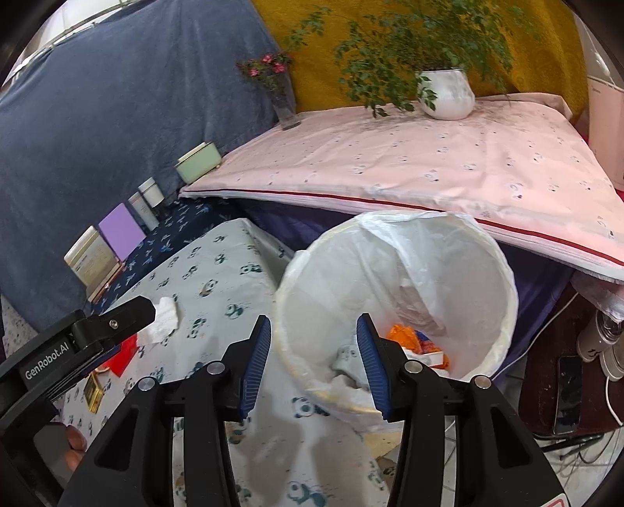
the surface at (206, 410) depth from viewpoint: 5.5 cm
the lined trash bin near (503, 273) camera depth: 17.0 cm
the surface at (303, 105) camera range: 104.4 cm
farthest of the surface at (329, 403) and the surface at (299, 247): the surface at (299, 247)
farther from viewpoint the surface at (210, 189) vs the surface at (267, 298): the surface at (210, 189)
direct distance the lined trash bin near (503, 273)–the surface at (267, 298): 26.5 cm
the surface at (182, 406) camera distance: 6.1 cm
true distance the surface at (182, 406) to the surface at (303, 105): 129.6 cm
